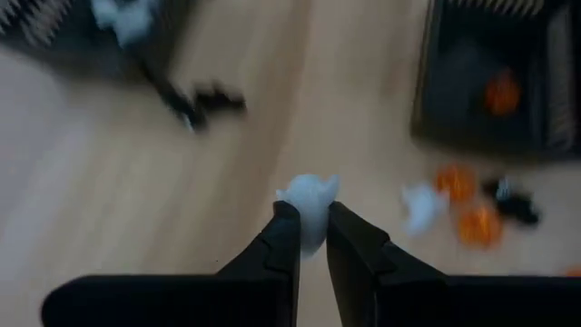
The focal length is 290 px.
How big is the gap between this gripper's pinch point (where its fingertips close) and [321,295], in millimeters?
75

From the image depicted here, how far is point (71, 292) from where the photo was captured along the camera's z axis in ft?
0.111

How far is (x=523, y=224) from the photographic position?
17.6 cm

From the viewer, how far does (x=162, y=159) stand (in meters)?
0.187

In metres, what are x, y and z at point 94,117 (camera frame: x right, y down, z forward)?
(-0.133, -0.033, 0.196)

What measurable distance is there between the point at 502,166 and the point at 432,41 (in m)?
0.093

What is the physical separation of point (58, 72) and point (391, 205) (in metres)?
0.246

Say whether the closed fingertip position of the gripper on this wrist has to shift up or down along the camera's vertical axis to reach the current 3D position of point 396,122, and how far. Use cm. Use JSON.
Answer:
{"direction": "up", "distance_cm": 4.9}

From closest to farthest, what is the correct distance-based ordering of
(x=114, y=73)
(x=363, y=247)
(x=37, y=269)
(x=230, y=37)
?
(x=363, y=247) < (x=37, y=269) < (x=114, y=73) < (x=230, y=37)

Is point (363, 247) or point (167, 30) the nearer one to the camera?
point (363, 247)

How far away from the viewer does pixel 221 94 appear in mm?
194

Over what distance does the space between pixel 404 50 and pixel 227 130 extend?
0.142 m

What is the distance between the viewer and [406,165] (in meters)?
0.187

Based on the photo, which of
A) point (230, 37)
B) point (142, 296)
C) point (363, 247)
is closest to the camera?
point (142, 296)

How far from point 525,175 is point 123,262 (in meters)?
0.250

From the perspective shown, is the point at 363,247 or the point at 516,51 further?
the point at 516,51

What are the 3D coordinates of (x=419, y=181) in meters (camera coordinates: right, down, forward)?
(0.080, 0.009, 0.184)

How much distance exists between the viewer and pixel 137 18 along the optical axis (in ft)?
0.690

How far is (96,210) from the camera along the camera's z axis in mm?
176

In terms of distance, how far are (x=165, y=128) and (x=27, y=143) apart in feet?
0.293

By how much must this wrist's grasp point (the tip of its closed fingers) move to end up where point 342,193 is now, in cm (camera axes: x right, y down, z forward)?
(2.1, -0.2, 7.1)

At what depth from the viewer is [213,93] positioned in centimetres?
19.6

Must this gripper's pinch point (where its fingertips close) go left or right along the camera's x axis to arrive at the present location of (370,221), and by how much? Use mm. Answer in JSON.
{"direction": "right", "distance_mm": 37}

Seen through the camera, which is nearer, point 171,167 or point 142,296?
point 142,296

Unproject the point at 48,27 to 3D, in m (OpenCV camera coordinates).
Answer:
(-0.168, -0.095, 0.201)

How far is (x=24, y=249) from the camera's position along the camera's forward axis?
169 mm
